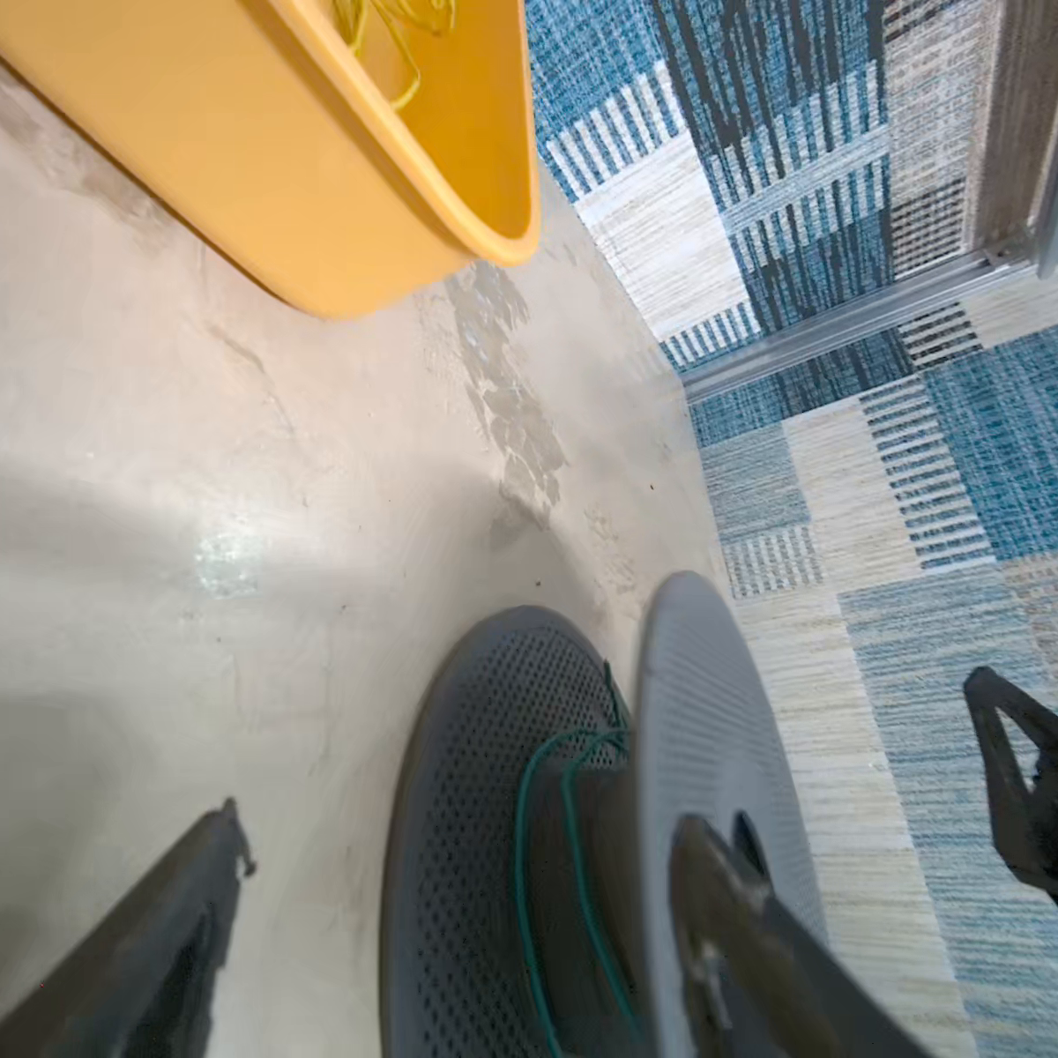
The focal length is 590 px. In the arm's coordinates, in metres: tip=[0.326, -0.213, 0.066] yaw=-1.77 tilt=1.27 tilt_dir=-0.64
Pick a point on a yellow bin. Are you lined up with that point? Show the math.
Yellow bin: pixel (350, 200)
Going straight down, the gripper lands at: (233, 871)
Offset right in the image ≈ -0.038 m (measured in the arm's xy plane; from this camera angle, the point appears right of the landing spot)
Offset up in the image ≈ 0.118 m
Image right, in the arm's axes = (cos(yaw), sin(yaw)) = (cos(-1.77), sin(-1.77)) = (-0.198, -0.980)
Image up, in the arm's axes = (-sin(yaw), cos(yaw)) = (0.980, -0.198)
Move = offset right × image right + offset up × image up = -0.038 × (-0.198, -0.980) + 0.118 × (0.980, -0.198) = (0.123, 0.014) m
Goal = tip + move = (0.326, -0.213) + (0.123, 0.014) = (0.449, -0.199) m
Distance to move = √(0.123² + 0.014²) = 0.124 m
Lined up (within 0.02 m)? 0.124 ≥ 0.02, so no
